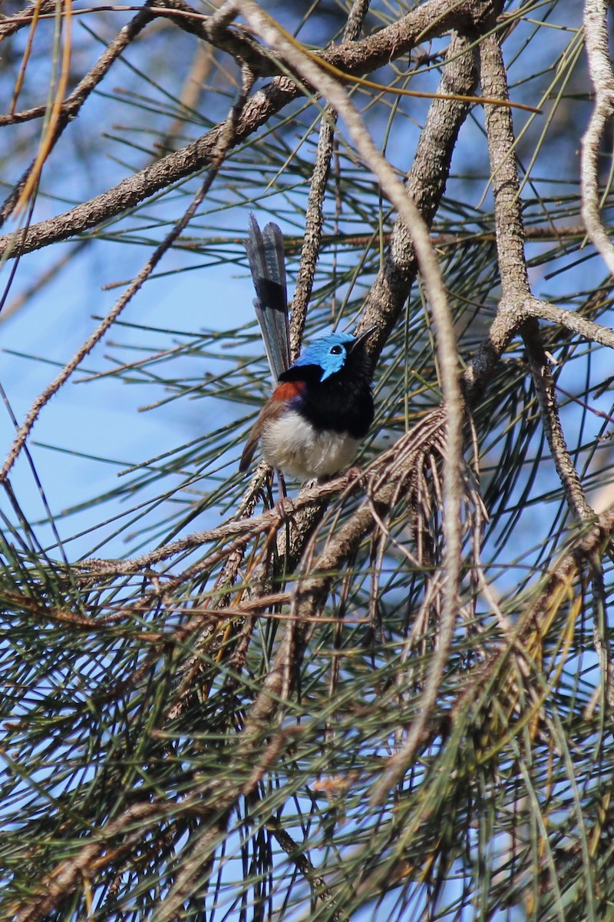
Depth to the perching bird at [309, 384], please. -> About 60.2 centimeters.
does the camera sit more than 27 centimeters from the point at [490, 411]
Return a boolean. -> true
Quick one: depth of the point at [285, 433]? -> Maybe 58.3 centimeters.
